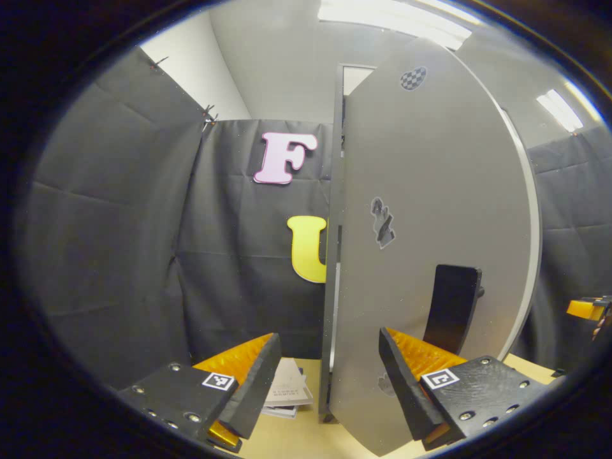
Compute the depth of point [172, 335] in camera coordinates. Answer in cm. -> 63.2 cm.
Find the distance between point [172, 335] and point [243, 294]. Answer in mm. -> 421 mm.
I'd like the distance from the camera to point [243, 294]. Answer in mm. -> 839 mm.
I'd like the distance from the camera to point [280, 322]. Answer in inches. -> 32.9 in.
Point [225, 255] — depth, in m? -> 0.861 m.
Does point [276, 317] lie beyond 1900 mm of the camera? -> Nope.
